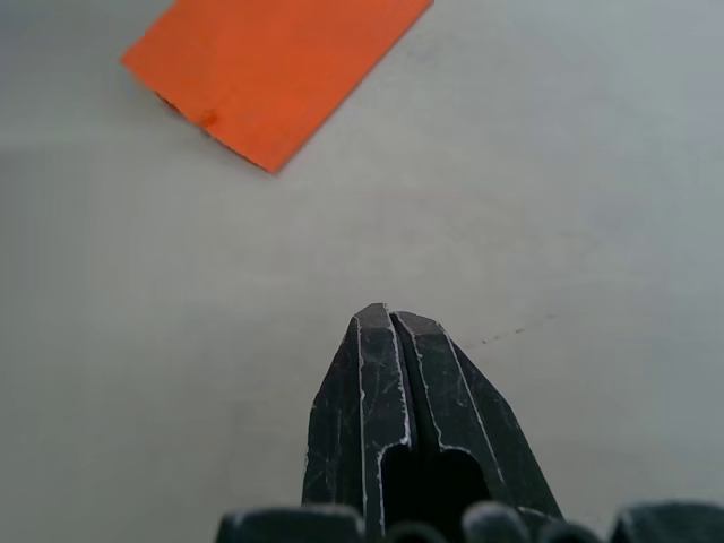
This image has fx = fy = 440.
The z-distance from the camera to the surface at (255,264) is 14.4cm.
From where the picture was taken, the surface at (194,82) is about 17.3cm away.
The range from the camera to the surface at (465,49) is 17.6cm.
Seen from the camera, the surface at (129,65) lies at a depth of 17.2cm.
